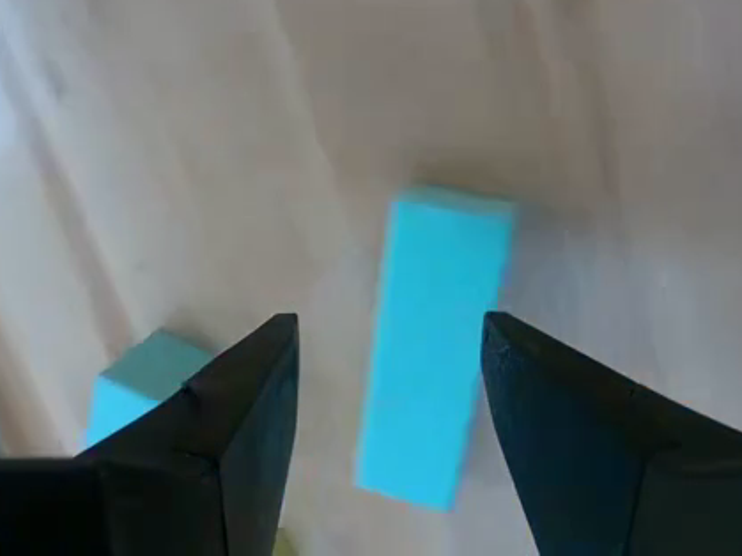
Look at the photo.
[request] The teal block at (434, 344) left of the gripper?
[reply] nope
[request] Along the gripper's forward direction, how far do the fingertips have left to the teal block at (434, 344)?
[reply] about 2.5 cm
